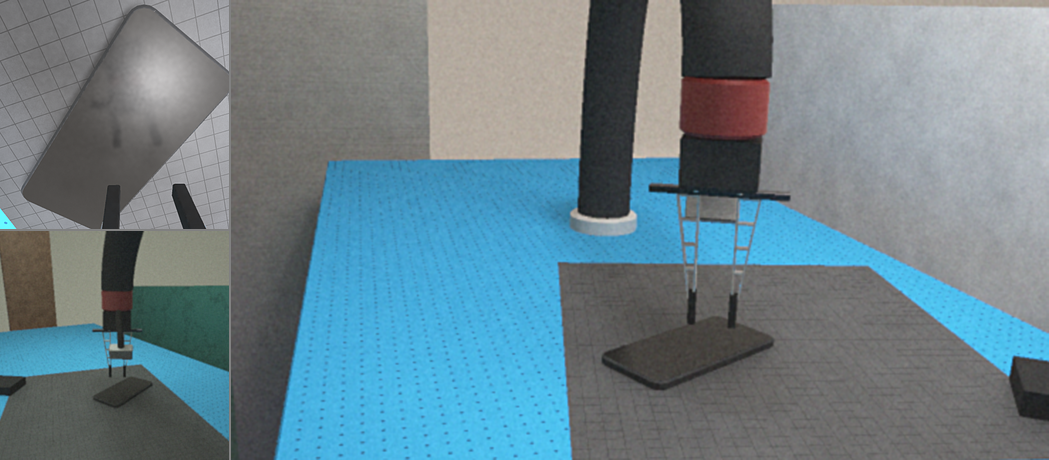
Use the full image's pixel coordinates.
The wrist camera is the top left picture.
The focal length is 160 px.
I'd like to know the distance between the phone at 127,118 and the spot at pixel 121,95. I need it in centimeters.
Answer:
About 1.5 centimeters.
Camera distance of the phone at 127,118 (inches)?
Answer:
Its depth is about 4.0 inches.
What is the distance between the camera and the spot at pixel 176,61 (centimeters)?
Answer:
8.8 centimeters.
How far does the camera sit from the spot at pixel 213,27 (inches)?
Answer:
That's 3.5 inches.
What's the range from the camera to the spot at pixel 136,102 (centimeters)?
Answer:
It's 9.7 centimeters away.
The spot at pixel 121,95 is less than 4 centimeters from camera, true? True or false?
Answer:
False
